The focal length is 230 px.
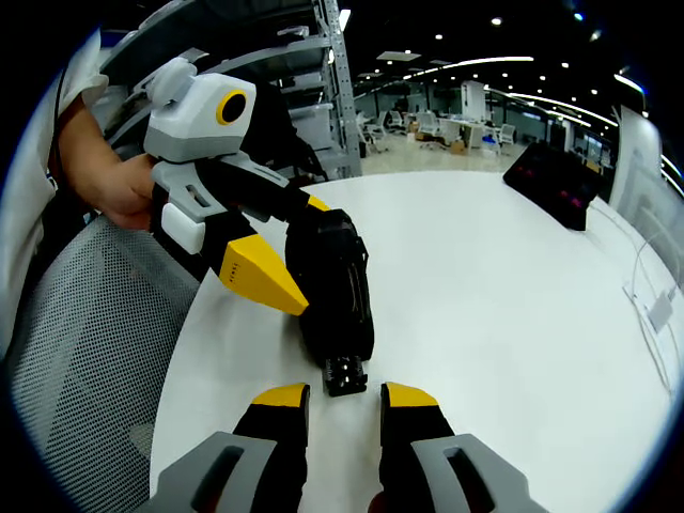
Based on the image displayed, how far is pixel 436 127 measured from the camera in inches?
132.82

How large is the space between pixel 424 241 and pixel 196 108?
0.245 m

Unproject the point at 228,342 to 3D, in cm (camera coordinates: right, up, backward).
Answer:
(-10.2, -6.2, -17.1)

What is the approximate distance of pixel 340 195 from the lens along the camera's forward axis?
1.300 ft

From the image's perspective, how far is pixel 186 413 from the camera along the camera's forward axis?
117 mm

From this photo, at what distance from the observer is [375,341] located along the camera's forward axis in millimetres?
159

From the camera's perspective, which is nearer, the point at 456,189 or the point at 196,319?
the point at 196,319

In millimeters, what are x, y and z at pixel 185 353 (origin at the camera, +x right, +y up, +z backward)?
(-151, -78, -165)

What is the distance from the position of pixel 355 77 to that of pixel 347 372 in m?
5.912

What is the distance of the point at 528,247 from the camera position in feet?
0.688

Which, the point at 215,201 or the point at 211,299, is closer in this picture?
the point at 215,201

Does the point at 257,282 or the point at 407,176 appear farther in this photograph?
the point at 407,176

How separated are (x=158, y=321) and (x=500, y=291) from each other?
35.6 cm

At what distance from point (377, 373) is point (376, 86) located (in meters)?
5.856

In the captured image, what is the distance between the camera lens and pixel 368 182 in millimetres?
429

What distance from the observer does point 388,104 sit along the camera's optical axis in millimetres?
4222

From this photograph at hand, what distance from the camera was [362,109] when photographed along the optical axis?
13.983ft

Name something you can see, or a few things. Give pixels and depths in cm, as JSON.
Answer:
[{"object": "hook", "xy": [343, 374], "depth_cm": 13.0}]
